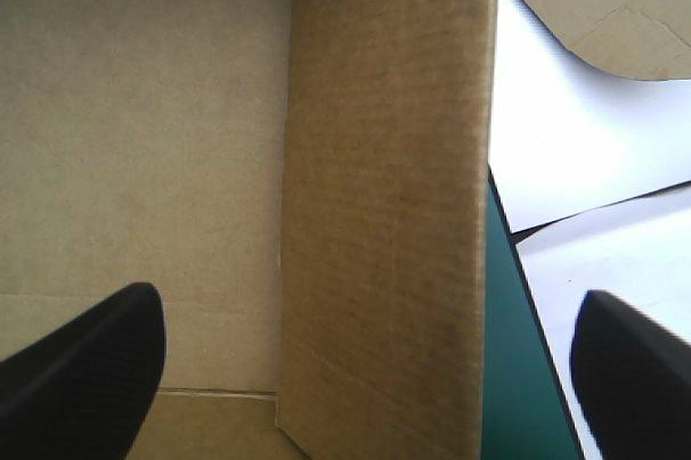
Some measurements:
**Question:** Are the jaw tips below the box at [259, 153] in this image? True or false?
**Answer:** True.

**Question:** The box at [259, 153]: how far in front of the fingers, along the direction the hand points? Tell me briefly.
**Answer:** About 13.8 centimetres along the axis.

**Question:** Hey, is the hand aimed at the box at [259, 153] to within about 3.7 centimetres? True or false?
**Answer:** false

